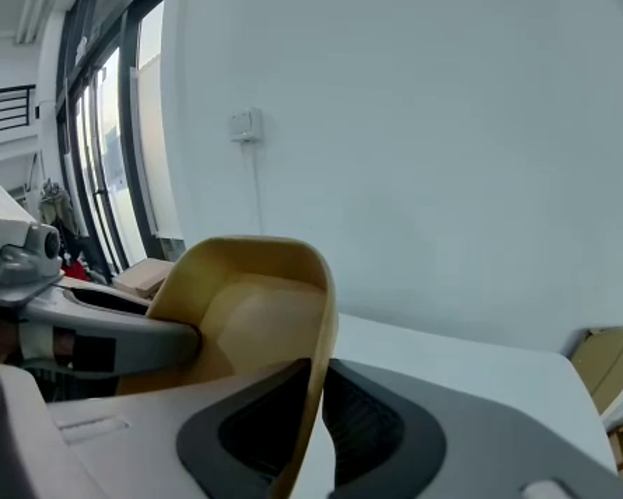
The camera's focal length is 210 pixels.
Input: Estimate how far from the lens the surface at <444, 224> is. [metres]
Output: It's roughly 0.419 metres from the lens.
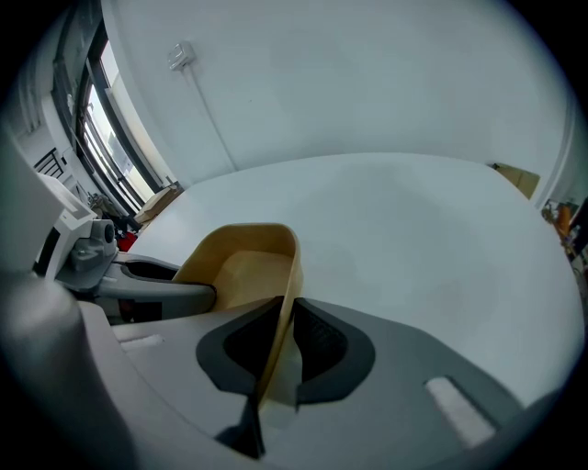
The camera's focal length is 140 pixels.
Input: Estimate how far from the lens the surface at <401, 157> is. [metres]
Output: It's roughly 0.244 metres from the lens.
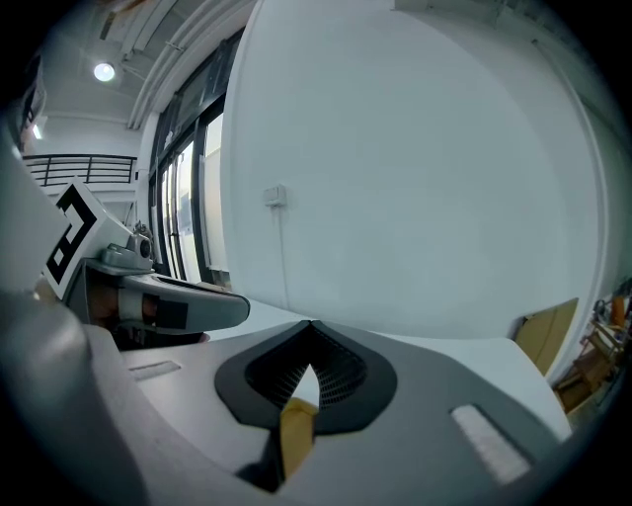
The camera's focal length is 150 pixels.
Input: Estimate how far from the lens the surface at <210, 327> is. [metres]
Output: It's roughly 0.092 metres from the lens.
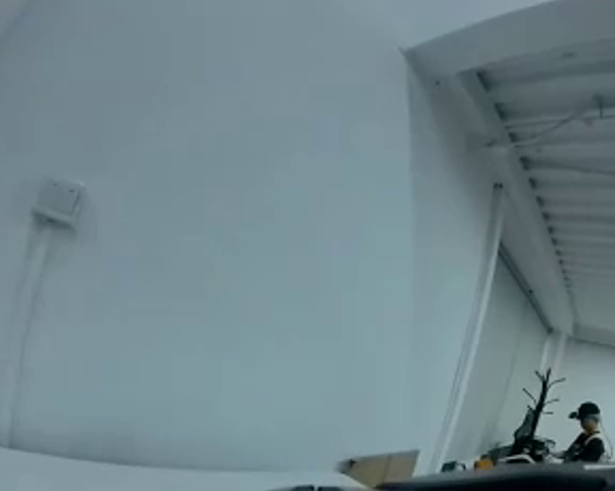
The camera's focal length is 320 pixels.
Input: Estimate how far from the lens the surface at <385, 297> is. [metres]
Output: It's roughly 1.129 metres from the lens.
